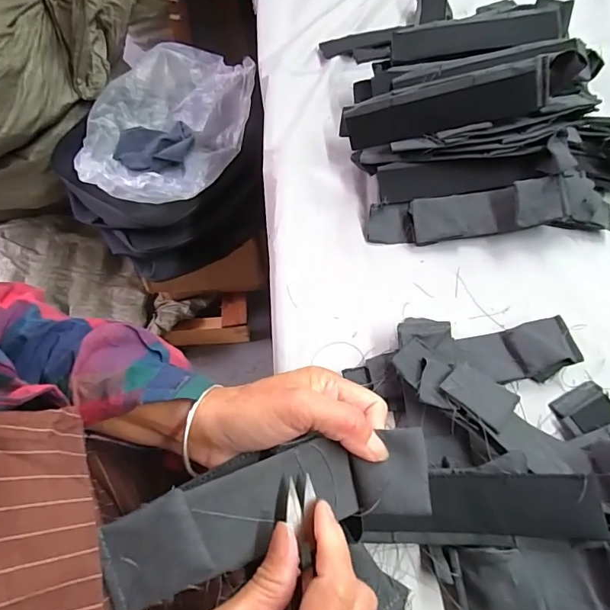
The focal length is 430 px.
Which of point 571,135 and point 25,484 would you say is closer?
point 25,484

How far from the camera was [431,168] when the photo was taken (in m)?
0.47

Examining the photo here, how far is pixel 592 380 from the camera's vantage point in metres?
0.39

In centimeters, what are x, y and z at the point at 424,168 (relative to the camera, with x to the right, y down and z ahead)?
(12.8, -14.8, 47.3)

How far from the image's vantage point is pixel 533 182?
0.44m

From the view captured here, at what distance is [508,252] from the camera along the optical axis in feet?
1.54

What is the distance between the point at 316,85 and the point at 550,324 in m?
0.46

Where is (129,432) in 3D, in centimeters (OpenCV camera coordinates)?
(-11.8, 8.5, 28.6)

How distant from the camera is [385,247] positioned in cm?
47.4

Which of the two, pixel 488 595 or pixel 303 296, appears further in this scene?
pixel 303 296

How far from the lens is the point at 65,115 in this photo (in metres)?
1.06

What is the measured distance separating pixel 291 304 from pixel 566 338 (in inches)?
9.81

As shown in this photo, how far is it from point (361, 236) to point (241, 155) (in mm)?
594

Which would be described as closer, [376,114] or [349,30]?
[376,114]

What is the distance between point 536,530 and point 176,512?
23.3cm

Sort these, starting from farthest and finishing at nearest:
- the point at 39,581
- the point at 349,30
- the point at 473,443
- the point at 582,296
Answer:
the point at 349,30, the point at 582,296, the point at 473,443, the point at 39,581

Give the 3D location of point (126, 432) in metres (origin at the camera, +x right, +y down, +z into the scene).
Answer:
(-0.121, 0.086, 0.288)

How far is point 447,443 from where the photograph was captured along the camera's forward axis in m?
0.35

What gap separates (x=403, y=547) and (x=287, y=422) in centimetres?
16.5

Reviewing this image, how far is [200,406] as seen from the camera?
0.26 metres

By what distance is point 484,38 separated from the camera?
508mm

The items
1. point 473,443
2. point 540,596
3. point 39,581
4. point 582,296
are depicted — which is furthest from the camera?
point 582,296

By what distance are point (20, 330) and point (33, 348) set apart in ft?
0.05
